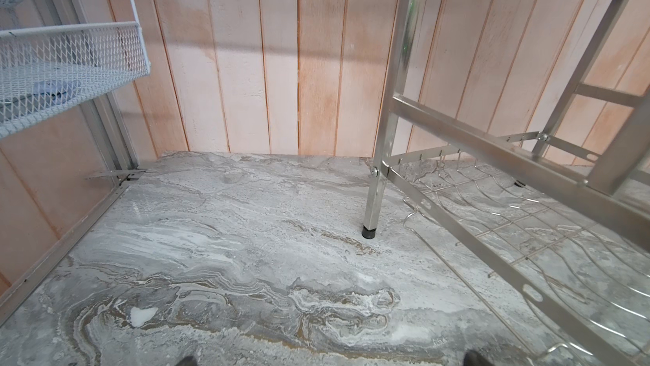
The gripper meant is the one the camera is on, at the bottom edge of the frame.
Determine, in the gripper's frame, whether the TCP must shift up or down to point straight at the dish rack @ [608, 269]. down
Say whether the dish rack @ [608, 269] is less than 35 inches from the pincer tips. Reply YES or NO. YES
